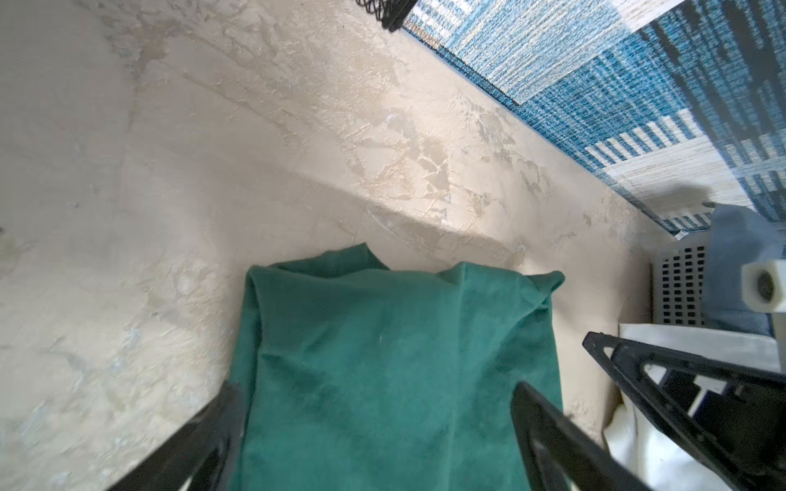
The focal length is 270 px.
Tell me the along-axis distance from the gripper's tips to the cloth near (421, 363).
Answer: ~4.6 cm.
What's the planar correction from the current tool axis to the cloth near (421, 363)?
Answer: Right: 2.6 cm; down: 4.1 cm.
